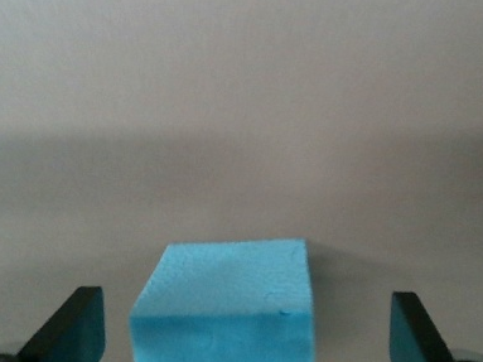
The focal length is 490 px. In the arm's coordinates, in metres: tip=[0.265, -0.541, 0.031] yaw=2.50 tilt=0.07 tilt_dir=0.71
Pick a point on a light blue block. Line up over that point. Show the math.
Light blue block: pixel (227, 329)
Where the gripper would land: (248, 316)
Error right in the image ~ -0.005 m
Error up in the image ~ 0.004 m
Image right, in the arm's axes = (cos(yaw), sin(yaw)) = (cos(2.50), sin(2.50)) = (-0.801, 0.598)
Image up, in the arm's axes = (-sin(yaw), cos(yaw)) = (-0.598, -0.801)
Move = error right * image right + error up * image up = -0.005 * (-0.801, 0.598) + 0.004 * (-0.598, -0.801) = (0.002, -0.006) m
Goal = tip + move = (0.265, -0.541) + (0.002, -0.006) = (0.267, -0.547) m
Length of the move = sqrt(0.002**2 + (-0.006)**2) = 0.006 m
Lined up to begin with (within 0.02 m)? 0.006 < 0.02, so yes
